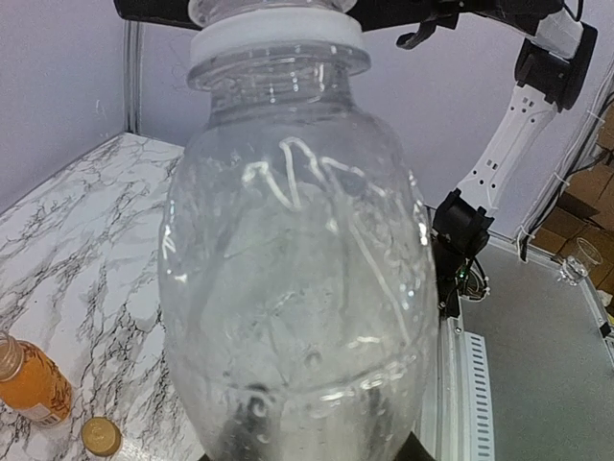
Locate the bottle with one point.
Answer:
[297,259]

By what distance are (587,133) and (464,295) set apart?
43.6 cm

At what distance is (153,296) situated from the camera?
0.37 metres

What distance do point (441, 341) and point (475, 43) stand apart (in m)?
0.52

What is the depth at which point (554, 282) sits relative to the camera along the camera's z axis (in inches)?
23.39

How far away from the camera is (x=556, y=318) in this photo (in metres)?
0.50

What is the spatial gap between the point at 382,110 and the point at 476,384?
1.683 feet

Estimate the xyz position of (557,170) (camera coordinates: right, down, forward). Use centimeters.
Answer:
(53.0, -14.3, 55.3)

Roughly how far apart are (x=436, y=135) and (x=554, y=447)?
1.937 ft

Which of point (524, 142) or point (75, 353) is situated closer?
point (75, 353)

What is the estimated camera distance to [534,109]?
32.9 centimetres

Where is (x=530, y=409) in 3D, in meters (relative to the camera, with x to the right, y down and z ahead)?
(0.309, 0.246, 0.345)

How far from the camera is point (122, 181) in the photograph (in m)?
0.53

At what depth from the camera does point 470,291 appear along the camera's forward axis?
20.07 inches

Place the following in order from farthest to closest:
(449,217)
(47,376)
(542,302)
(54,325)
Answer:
1. (542,302)
2. (449,217)
3. (54,325)
4. (47,376)

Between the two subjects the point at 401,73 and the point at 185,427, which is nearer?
the point at 185,427

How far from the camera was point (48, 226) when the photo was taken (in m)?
0.41

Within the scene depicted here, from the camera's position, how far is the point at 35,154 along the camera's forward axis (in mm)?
458
